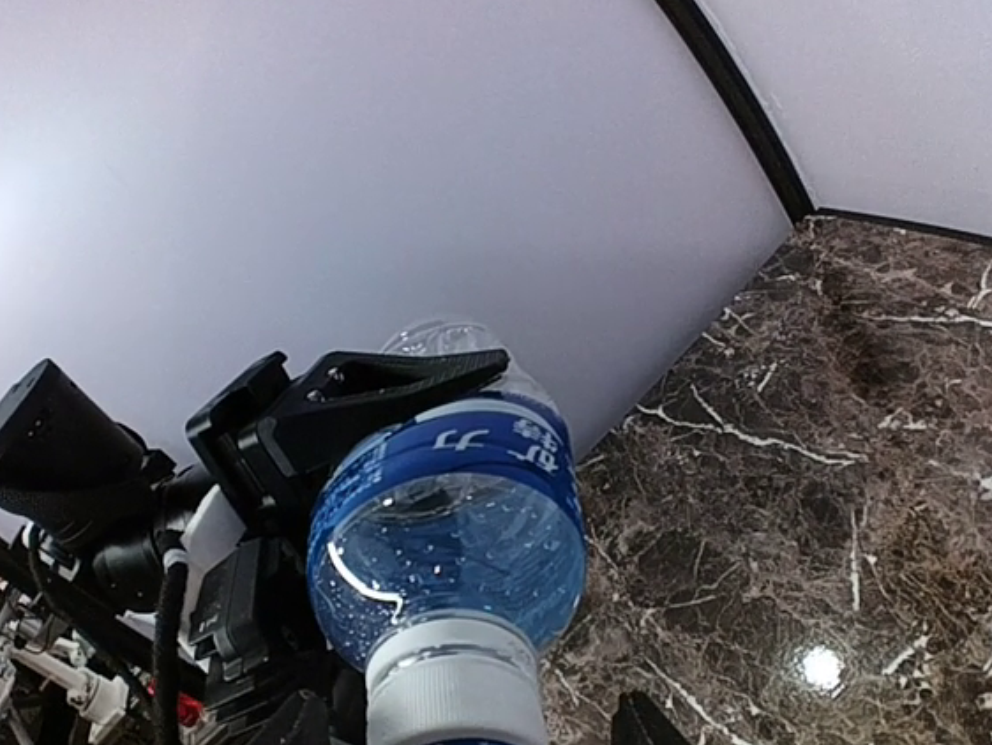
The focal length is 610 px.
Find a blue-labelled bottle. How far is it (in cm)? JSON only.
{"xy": [445, 555], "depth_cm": 12.2}
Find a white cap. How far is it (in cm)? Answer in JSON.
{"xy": [458, 740], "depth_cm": 8.2}
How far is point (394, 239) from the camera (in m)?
0.585
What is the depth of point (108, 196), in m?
0.486
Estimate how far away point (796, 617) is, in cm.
38.6
